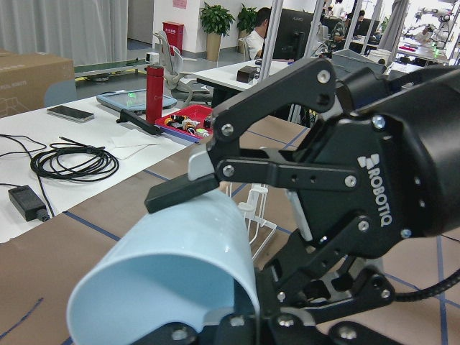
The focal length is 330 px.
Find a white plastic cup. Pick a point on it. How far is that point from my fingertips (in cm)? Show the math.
Where the fingertips would meet: at (257, 293), depth: about 16.0 cm
White plastic cup: at (171, 269), depth: about 18.9 cm
Ahead = object depth - fingertip depth = 18.9 - 16.0 = 2.9 cm
Right of the fingertips: about -4.7 cm
Down from the fingertips: about -0.3 cm
Total distance = sqrt(ahead^2 + right^2 + down^2) = sqrt(2.9^2 + (-4.7)^2 + (-0.3)^2) = 5.5 cm
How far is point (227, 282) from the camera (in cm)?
18.4
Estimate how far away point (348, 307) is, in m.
0.186
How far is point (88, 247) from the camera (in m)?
0.599
